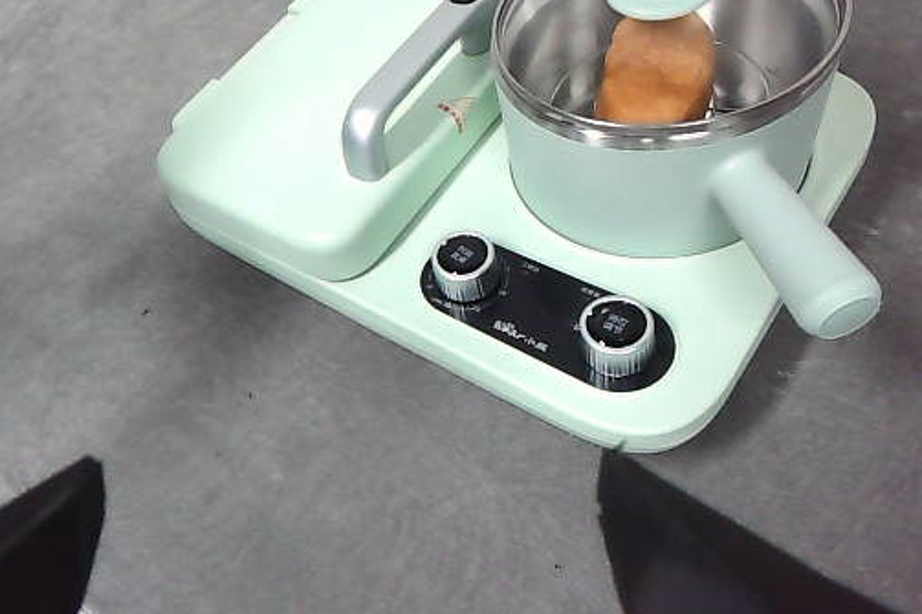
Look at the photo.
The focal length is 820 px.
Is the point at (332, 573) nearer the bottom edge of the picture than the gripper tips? Yes.
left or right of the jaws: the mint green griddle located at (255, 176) Left.
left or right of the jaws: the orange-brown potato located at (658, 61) Right.
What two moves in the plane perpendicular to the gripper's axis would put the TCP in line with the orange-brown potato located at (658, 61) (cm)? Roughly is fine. Right by 14 centimeters; up by 3 centimeters.
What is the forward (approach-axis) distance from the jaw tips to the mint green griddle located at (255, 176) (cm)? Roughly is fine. About 36 centimeters.
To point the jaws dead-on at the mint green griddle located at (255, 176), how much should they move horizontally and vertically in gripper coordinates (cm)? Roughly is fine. Left by 5 centimeters; down by 4 centimeters.
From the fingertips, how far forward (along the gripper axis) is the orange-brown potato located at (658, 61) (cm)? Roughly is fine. About 29 centimeters.
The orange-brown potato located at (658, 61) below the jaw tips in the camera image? No.
